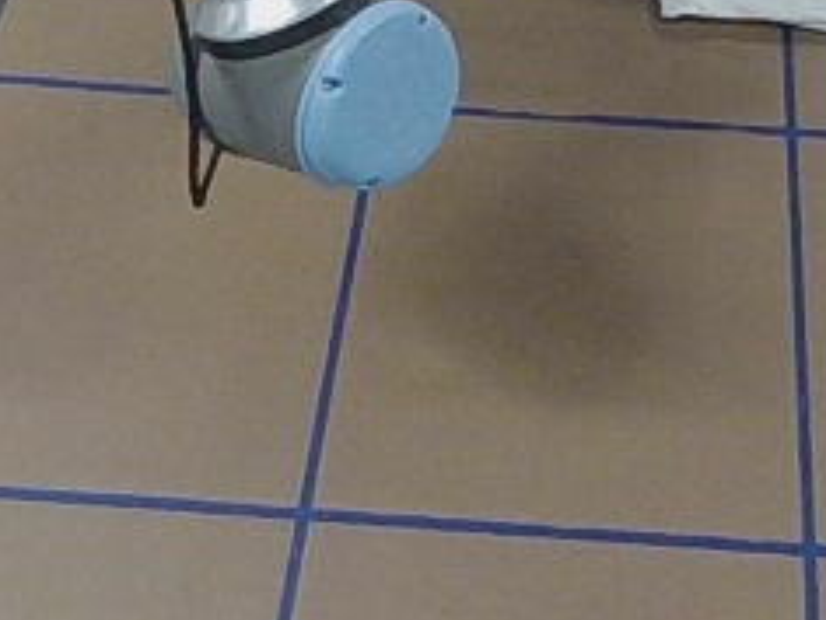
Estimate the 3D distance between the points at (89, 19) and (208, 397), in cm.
45.0
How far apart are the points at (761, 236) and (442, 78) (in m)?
0.472
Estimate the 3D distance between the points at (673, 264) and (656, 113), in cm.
16.7
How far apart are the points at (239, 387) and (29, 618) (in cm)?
23.1
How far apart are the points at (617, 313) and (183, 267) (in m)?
0.388
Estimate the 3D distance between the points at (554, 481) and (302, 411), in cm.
21.8
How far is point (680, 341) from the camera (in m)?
1.109
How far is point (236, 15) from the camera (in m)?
0.734
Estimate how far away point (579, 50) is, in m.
1.295
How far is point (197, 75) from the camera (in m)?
0.821
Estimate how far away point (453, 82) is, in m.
0.799
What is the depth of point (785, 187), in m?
1.197
